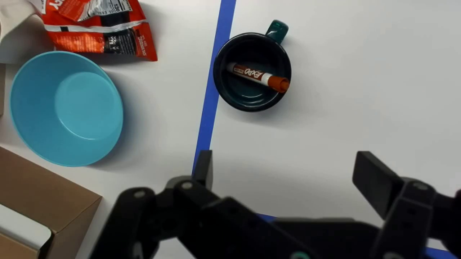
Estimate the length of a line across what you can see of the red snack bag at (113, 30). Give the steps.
Actual size ≈ 14.9 cm
Edges: (47, 30), (150, 30)
Size in the image = 150 - 47 = 103 px
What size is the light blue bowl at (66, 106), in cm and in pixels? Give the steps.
Actual size ≈ 17.9 cm
Edges: (66, 51), (66, 166)
Size in the image = 166 - 51 = 115 px
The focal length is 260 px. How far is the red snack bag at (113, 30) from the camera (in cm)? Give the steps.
Depth = focal length × actual size / size in the image = 260 × 14.9 / 103 = 37.6 cm
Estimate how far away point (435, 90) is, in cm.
42.5
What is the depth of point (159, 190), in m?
0.487
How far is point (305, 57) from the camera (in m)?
0.425
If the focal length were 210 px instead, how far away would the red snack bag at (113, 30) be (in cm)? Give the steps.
Depth = focal length × actual size / size in the image = 210 × 14.9 / 103 = 30.4 cm
